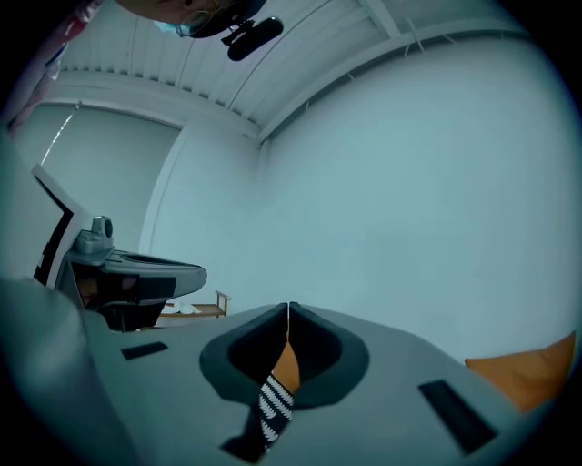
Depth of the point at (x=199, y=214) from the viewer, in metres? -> ~1.084 m
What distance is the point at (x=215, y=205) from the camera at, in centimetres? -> ~119.4 cm
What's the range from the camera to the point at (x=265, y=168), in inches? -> ~59.0 in
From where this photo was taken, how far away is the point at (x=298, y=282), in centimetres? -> ~85.7 cm
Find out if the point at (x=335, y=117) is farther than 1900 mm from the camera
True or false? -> False
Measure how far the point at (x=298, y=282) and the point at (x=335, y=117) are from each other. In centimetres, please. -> ~126.7 cm
